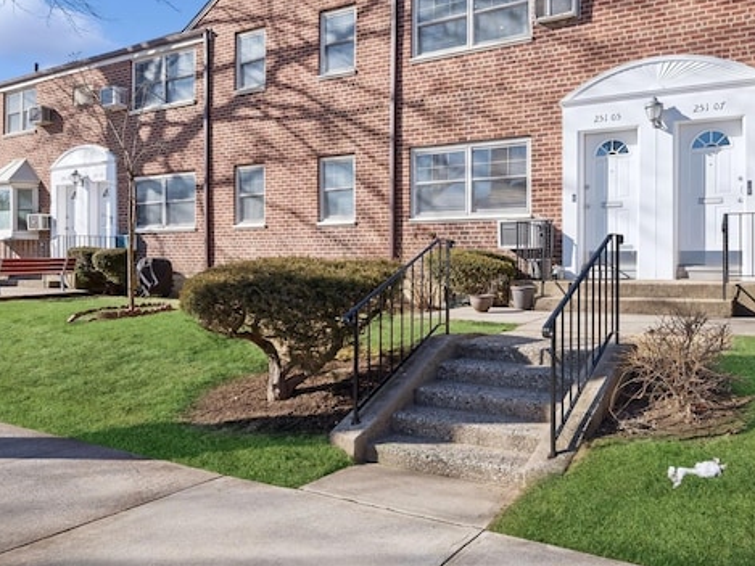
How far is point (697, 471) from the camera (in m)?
3.846
